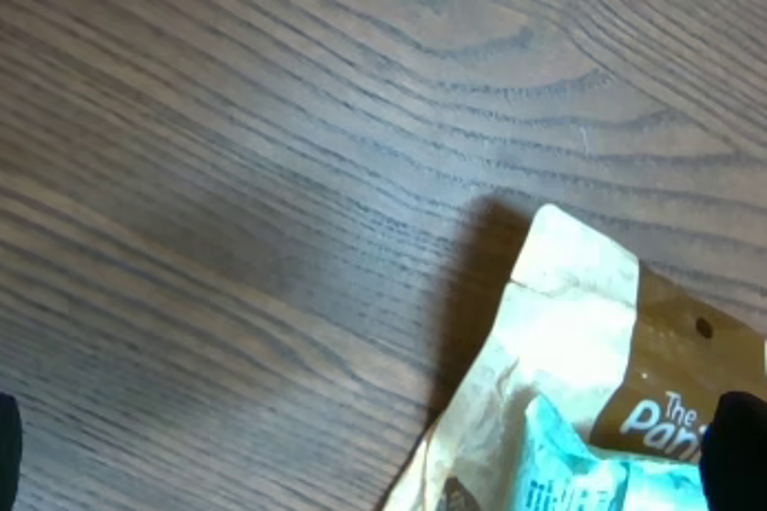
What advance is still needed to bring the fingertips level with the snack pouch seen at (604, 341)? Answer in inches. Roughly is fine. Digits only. 4
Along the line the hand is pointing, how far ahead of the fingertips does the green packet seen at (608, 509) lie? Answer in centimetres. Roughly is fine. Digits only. 6
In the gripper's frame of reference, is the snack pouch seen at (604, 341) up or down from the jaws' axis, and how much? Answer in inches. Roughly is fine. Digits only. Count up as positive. -3
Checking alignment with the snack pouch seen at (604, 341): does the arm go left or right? right
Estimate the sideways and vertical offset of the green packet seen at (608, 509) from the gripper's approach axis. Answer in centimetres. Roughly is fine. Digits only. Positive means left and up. [-7, -10]
